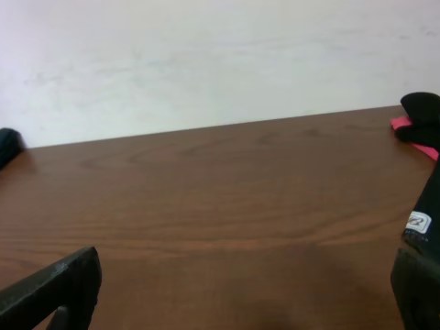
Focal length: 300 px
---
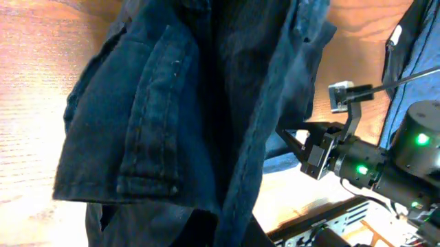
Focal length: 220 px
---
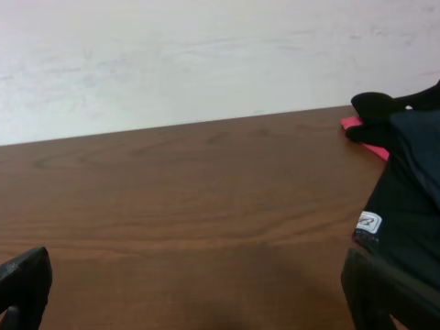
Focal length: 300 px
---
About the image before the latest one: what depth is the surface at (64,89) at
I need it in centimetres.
23 centimeters
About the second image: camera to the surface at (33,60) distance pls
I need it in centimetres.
22 centimeters
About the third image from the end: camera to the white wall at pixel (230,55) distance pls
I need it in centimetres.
55 centimeters
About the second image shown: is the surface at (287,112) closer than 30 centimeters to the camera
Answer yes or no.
No
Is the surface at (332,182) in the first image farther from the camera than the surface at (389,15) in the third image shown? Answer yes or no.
No
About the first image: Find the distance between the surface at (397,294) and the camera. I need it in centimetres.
9 centimeters
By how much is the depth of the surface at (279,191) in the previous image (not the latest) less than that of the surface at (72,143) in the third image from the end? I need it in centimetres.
25 centimeters
